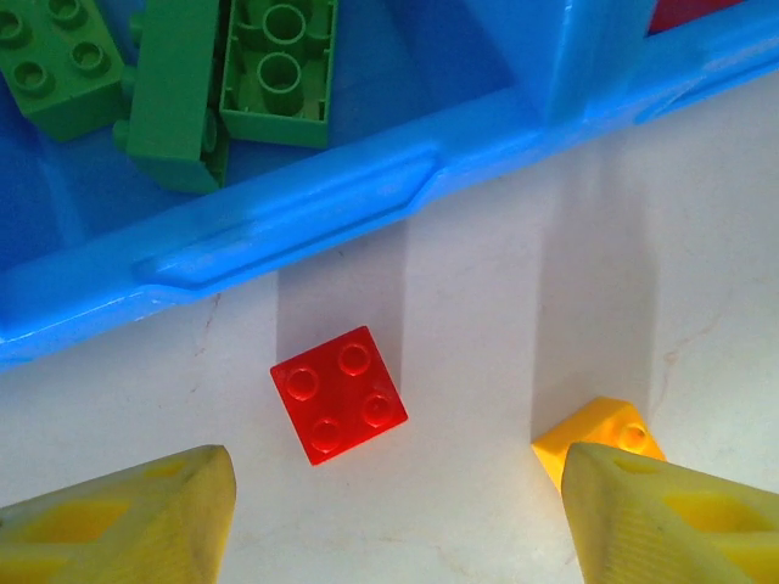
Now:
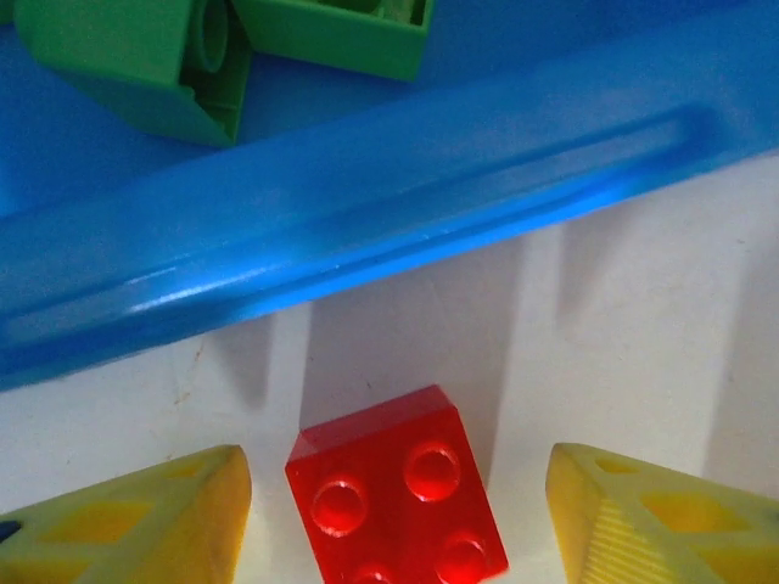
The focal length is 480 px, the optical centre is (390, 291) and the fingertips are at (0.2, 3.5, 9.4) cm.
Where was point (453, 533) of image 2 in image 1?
[370, 392]
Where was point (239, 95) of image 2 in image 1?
[224, 163]
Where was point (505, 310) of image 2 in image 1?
[397, 279]
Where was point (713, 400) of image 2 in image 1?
[534, 322]
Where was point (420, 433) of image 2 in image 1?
[346, 340]
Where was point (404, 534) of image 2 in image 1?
[341, 396]
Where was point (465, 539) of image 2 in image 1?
[377, 396]
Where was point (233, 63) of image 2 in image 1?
[220, 146]
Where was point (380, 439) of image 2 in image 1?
[323, 347]
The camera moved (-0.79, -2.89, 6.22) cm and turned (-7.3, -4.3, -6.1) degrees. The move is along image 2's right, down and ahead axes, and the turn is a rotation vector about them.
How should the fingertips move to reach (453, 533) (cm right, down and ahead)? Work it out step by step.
In image 1: (370, 392)
Lens distortion: small
With the camera's turn undone = (370, 392) rotated by (7.3, 4.3, 6.1) degrees = (399, 329)
Shift in y = 329 - 533 = -204 px
Pixels from centre = 329 - 291 = 38 px
Depth = (focal length * move down - pixels from centre * move ahead) / shift = (480 * (-2.89) - 38 * 6.22) / (-204) = (-1387.2 - 236.36) / (-204) = -1623.56 / (-204) = 8.0 cm
Right of the camera = (x - centre x) * depth / focal length = (453 - 390) * 8.0 / 480 = 1.1 cm
Down from the camera = (y - centre y) * depth / focal length = (533 - 291) * 8.0 / 480 = 4.0 cm
From the fingertips = (right, down, depth) - fingertips = (1.1, 4.0, 8.0) - (0.2, 3.5, 9.4) = (0.9, 0.5, -1.4) cm
Is that point where the fingertips would close? yes
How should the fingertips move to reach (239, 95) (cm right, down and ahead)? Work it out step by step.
In image 1: (224, 163)
Lens distortion: small
With the camera's turn undone = (224, 163) rotated by (7.3, 4.3, 6.1) degrees = (275, 83)
Shift in x = 275 - 239 = 36 px
Pixels from centre = 275 - 390 = -115 px
Depth = (focal length * move right - pixels from centre * move ahead) / shift = (480 * (-0.79) - (-115) * 6.22) / 36 = (-379.2 - (-715.3)) / 36 = 336.1 / 36 = 9.3 cm
Right of the camera = (x - centre x) * depth / focal length = (239 - 390) * 9.3 / 480 = -2.9 cm
Down from the camera = (y - centre y) * depth / focal length = (95 - 291) * 9.3 / 480 = -3.8 cm
From the fingertips = (right, down, depth) - fingertips = (-2.9, -3.8, 9.3) - (0.2, 3.5, 9.4) = (-3.1, -7.3, -0.1) cm
Is that point where the fingertips would close? no
